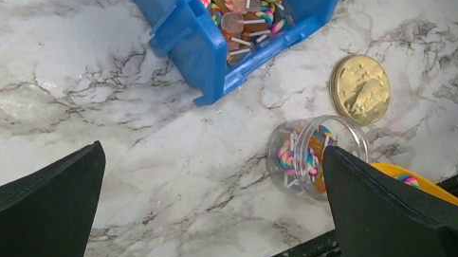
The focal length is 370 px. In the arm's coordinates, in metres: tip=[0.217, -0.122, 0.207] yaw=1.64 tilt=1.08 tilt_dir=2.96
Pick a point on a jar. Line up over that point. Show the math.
Jar: at (299, 142)
Where the gripper would land: (128, 158)
Offset right in the image ≈ 0.143 m
Offset up in the image ≈ 0.014 m
Image right, in the arm's axes = (cos(yaw), sin(yaw)) = (cos(1.64), sin(1.64)) = (-0.069, 0.998)
Image up, in the arm's axes = (-sin(yaw), cos(yaw)) = (-0.998, -0.069)
Move = offset right × image right + offset up × image up = 0.143 × (-0.069, 0.998) + 0.014 × (-0.998, -0.069) = (-0.024, 0.142) m
Target = tip + move = (0.217, -0.122) + (-0.024, 0.142) = (0.193, 0.020) m
Length of the move = √((-0.024)² + 0.142²) = 0.144 m
Lined up to begin with (within 0.02 m)? 0.144 ≥ 0.02, so no
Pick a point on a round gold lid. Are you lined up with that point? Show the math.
Round gold lid: at (360, 88)
Where the gripper would land: (128, 158)
Offset right in the image ≈ 0.259 m
Offset up in the image ≈ 0.081 m
Image right, in the arm's axes = (cos(yaw), sin(yaw)) = (cos(1.64), sin(1.64)) = (-0.069, 0.998)
Image up, in the arm's axes = (-sin(yaw), cos(yaw)) = (-0.998, -0.069)
Move = offset right × image right + offset up × image up = 0.259 × (-0.069, 0.998) + 0.081 × (-0.998, -0.069) = (-0.099, 0.253) m
Target = tip + move = (0.217, -0.122) + (-0.099, 0.253) = (0.118, 0.131) m
Length of the move = √((-0.099)² + 0.253²) = 0.272 m
Lined up (within 0.02 m)? 0.272 ≥ 0.02, so no
